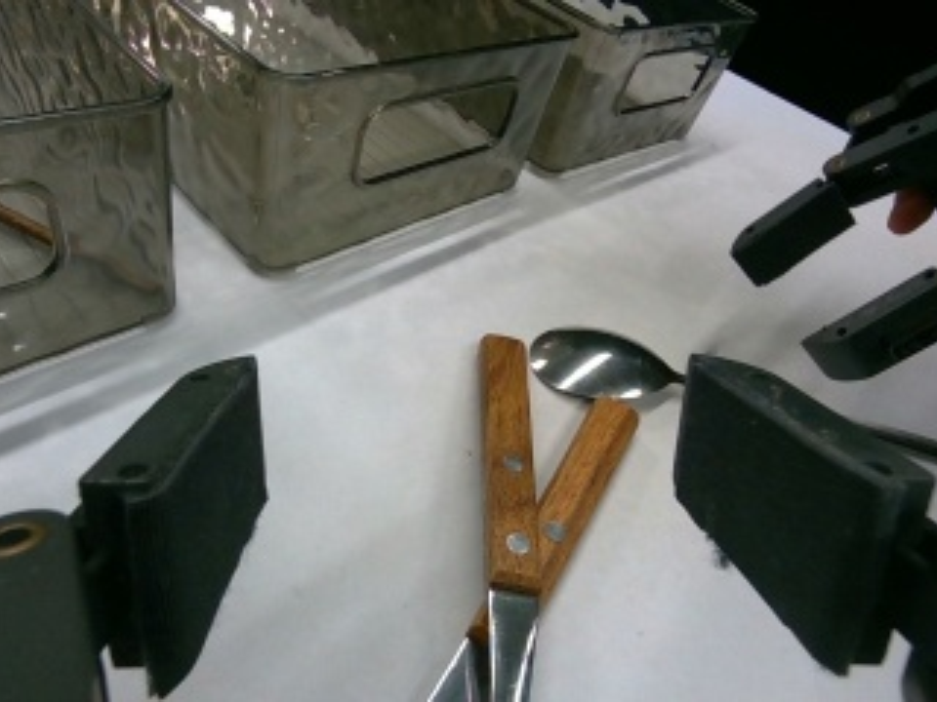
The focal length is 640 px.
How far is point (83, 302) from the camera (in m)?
0.179
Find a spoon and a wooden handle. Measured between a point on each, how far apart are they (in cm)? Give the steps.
Spoon: pixel (592, 364), depth ≈ 23.3 cm
Wooden handle: pixel (513, 560), depth ≈ 15.1 cm
Offset across the image ≈ 6.1 cm
Depth offset = 23.3 - 15.1 = 8.2 cm
Total distance = sqrt(offset across the image^2 + depth offset^2) = sqrt(6.1^2 + 8.2^2) = 10.2 cm
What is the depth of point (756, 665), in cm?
16.7
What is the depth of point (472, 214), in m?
0.290
